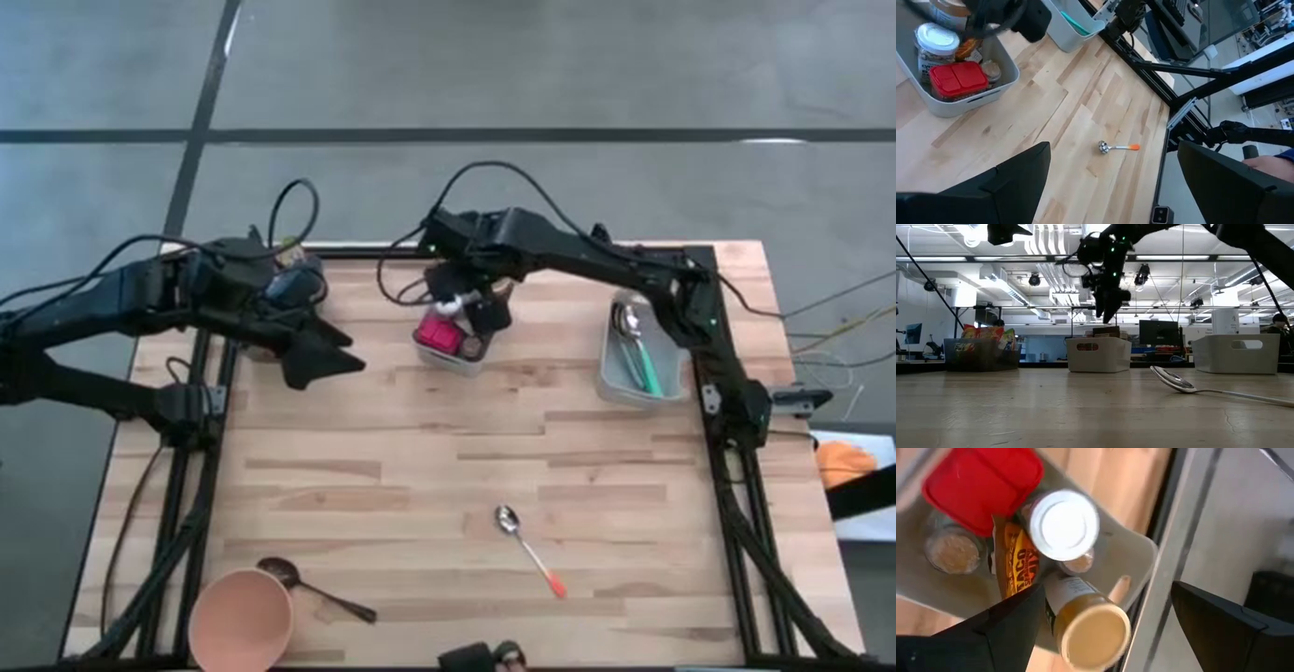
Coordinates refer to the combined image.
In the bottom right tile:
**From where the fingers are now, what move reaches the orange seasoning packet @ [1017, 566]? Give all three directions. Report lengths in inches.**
2.5 left / 0.0 up / 1.4 forward

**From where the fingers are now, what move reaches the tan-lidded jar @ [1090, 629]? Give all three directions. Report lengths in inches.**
0.5 left / 1.8 down / 1.0 forward

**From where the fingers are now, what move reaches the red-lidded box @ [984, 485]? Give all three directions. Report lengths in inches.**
3.1 left / 2.1 up / 1.4 forward

